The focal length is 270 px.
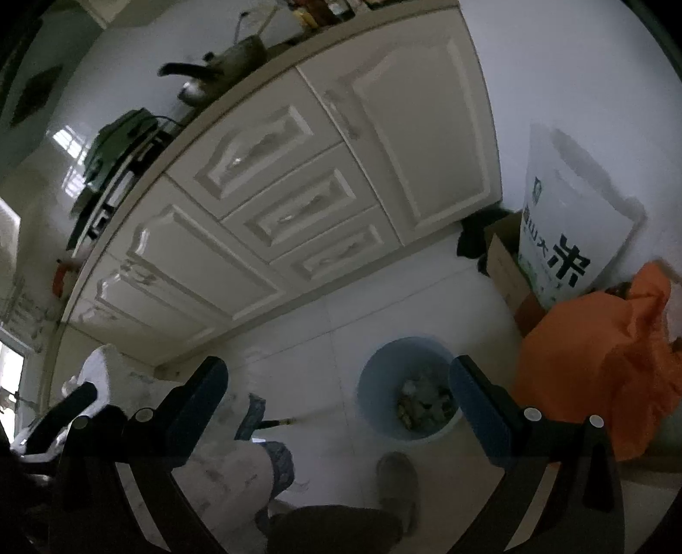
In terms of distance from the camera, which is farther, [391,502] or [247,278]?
[247,278]

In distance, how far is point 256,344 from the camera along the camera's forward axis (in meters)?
1.17

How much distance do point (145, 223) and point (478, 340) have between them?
3.477 ft

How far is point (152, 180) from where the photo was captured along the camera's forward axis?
53.0 cm

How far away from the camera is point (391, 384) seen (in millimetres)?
684

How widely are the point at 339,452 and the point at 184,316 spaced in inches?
32.69

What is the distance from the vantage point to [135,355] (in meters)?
1.22

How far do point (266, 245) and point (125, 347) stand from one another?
1177 mm

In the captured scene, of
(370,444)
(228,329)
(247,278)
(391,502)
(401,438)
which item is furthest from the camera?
(228,329)

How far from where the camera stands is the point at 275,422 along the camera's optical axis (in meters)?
0.89

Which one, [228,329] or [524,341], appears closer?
[524,341]

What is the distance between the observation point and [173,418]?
6.4 centimetres

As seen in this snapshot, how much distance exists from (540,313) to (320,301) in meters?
0.83

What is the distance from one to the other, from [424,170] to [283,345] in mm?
861

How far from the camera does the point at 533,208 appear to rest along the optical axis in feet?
1.44

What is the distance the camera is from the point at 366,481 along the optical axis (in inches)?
25.39

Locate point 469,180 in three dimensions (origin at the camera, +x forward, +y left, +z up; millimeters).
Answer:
(738, -407, 306)

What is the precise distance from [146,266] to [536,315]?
1.19 meters

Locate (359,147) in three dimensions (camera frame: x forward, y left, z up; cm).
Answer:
(60.5, -4.8, 32.0)

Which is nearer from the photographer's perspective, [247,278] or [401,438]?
[401,438]

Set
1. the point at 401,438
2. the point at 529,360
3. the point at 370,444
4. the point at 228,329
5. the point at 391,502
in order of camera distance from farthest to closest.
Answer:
1. the point at 228,329
2. the point at 370,444
3. the point at 391,502
4. the point at 401,438
5. the point at 529,360

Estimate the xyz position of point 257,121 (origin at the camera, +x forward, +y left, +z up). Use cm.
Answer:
(50.1, 18.3, 34.8)

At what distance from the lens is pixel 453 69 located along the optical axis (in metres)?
0.45
